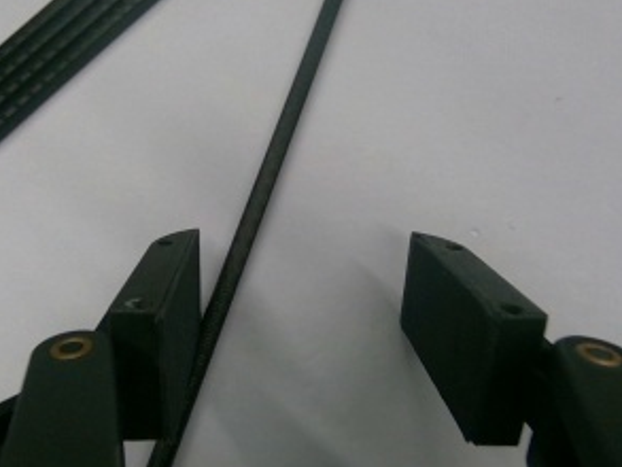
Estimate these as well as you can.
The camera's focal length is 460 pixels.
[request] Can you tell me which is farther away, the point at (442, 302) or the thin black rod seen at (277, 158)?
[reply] The thin black rod seen at (277, 158).
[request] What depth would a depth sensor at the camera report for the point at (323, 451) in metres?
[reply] 0.103 m.
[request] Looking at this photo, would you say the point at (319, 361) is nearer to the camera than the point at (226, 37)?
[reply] Yes.
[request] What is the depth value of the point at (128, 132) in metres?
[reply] 0.124 m.
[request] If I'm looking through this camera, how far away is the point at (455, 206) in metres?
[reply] 0.128 m.
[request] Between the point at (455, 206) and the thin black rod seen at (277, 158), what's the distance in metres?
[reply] 0.049 m.
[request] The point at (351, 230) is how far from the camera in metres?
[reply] 0.122 m.
